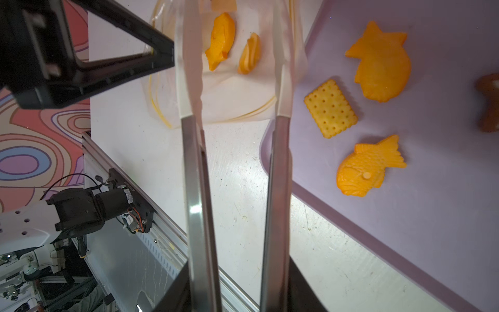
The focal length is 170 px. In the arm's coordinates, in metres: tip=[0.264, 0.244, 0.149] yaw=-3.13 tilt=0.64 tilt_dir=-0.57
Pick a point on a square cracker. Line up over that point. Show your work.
Square cracker: at (330, 108)
Going straight down, the gripper lands at: (303, 187)
Error right in the image: about 0.025 m
Error up in the image: about 0.084 m
Image right, in the arm's axes = (cos(yaw), sin(yaw)) = (cos(-3.13), sin(-3.13)) = (-1.000, -0.012)
Image up, in the arm's axes = (-sin(yaw), cos(yaw)) = (0.012, -1.000)
Move = error right * image right + error up * image up = 0.025 * (-1.000, -0.012) + 0.084 * (0.012, -1.000) = (-0.024, -0.084) m
Target = tip + move = (0.264, 0.244) + (-0.024, -0.084) = (0.240, 0.160) m
Distance to move = sqrt((-0.024)^2 + (-0.084)^2) = 0.087 m
Lined up already (within 0.02 m)? 0.087 >= 0.02, so no
